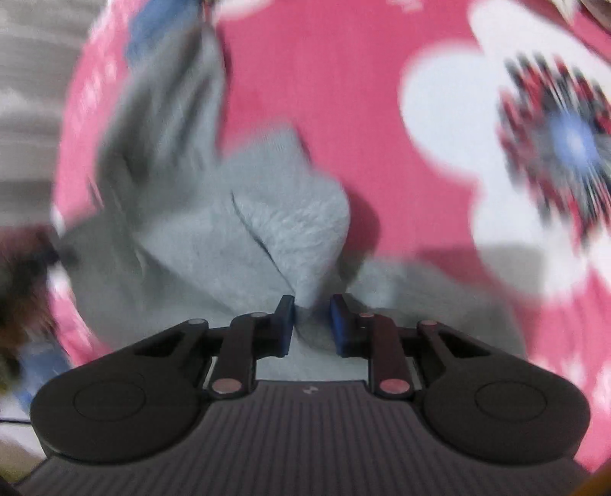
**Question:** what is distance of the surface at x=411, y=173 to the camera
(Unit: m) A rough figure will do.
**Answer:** 0.16 metres

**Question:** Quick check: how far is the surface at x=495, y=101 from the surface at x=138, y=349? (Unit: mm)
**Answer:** 210 millimetres

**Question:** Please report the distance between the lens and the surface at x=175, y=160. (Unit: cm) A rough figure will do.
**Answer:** 20 centimetres

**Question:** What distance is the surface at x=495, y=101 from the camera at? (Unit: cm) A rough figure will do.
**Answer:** 13 centimetres

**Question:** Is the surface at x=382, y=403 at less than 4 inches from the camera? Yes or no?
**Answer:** yes

